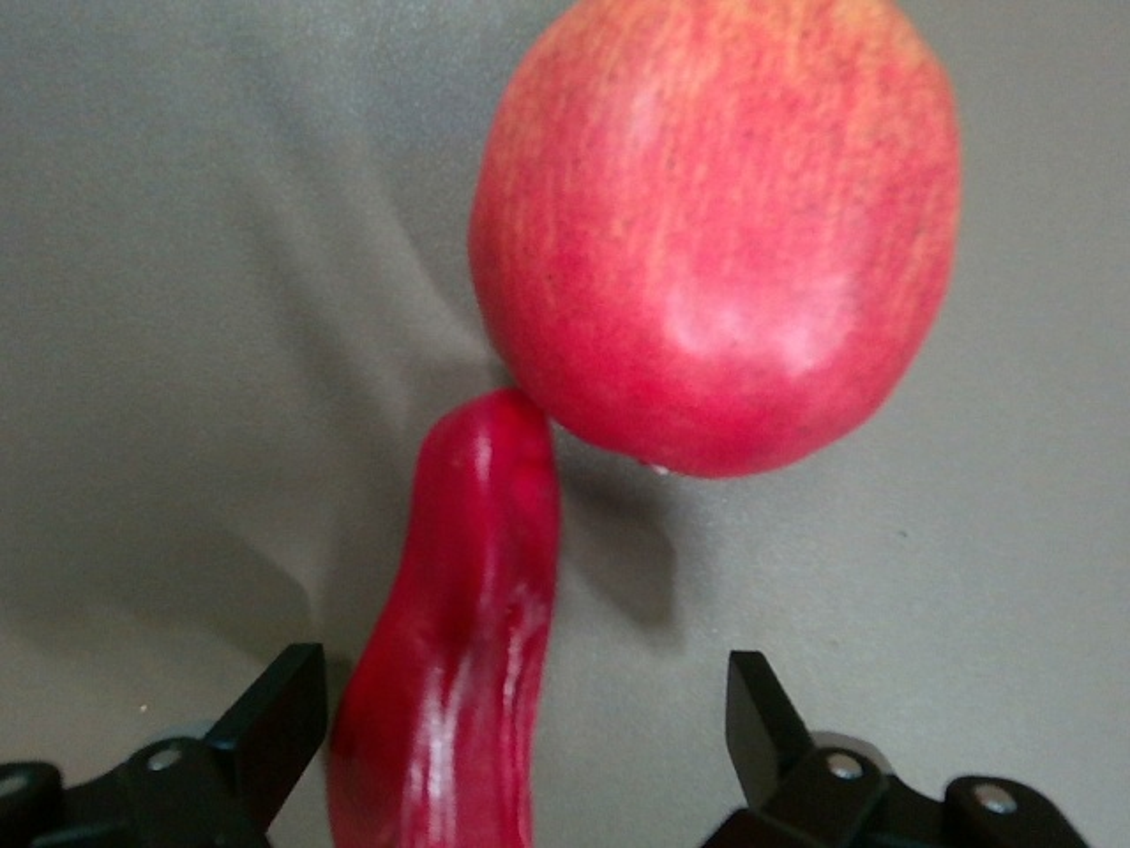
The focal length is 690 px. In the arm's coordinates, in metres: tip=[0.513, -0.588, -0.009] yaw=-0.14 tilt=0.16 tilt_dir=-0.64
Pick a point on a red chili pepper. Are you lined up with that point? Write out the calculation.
Red chili pepper: pixel (451, 672)
Where the gripper would land: (527, 690)
Offset right in the image ≈ -0.016 m
Offset up in the image ≈ 0.023 m
Image right, in the arm's axes = (cos(yaw), sin(yaw)) = (cos(-0.14), sin(-0.14)) = (0.990, -0.140)
Image up, in the arm's axes = (-sin(yaw), cos(yaw)) = (0.140, 0.990)
Move = offset right * image right + offset up * image up = -0.016 * (0.990, -0.140) + 0.023 * (0.140, 0.990) = (-0.013, 0.025) m
Target = tip + move = (0.513, -0.588) + (-0.013, 0.025) = (0.500, -0.563) m
Length of the move = sqrt((-0.013)^2 + 0.025^2) = 0.028 m
Lined up (within 0.02 m)? 0.028 >= 0.02, so no
